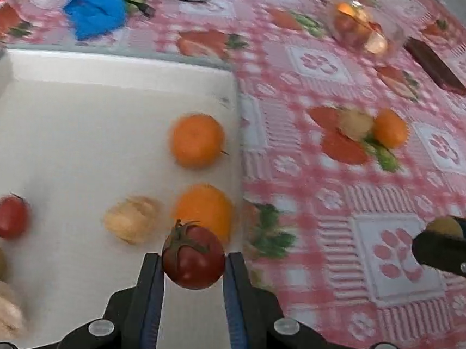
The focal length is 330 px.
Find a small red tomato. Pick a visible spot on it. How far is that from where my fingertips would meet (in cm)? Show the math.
Where the fingertips would meet: at (190, 266), depth ≈ 13.1 cm
Small red tomato: at (192, 254), depth ≈ 11.0 cm
Forward = object depth - fingertip depth = 11.0 - 13.1 = -2.1 cm
Right of the fingertips ≈ 0.1 cm
Down from the fingertips ≈ -1.0 cm
Distance = sqrt(forward^2 + right^2 + down^2) = sqrt((-2.1)^2 + 0.1^2 + (-1.0)^2) = 2.3 cm
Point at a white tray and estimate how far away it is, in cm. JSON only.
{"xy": [68, 131], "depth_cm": 23.4}
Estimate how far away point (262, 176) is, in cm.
23.1
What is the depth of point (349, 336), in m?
0.16
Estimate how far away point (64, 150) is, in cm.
22.2
